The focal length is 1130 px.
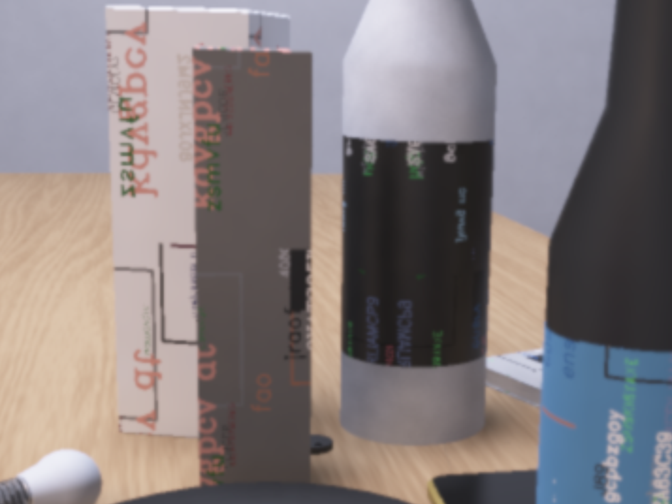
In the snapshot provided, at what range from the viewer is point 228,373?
484 mm

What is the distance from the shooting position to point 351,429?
574mm

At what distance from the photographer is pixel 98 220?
1287mm

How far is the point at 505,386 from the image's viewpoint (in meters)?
0.644

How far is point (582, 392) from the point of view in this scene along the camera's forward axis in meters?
0.300

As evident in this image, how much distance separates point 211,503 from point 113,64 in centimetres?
21.5

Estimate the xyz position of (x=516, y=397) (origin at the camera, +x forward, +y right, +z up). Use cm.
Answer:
(63.1, 10.2, -8.3)

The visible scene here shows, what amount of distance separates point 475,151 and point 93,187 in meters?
1.126

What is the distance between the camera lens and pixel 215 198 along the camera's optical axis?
471 millimetres

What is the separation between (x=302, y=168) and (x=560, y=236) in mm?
184

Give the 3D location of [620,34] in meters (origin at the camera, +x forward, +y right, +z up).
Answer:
(0.298, 0.076, 0.059)

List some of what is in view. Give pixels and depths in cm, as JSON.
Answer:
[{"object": "bulb", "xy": [40, 491], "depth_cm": 45.6}, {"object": "bottle", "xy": [648, 360], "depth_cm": 28.8}]

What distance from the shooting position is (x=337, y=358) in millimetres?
719

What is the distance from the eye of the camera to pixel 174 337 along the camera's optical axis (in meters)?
0.563
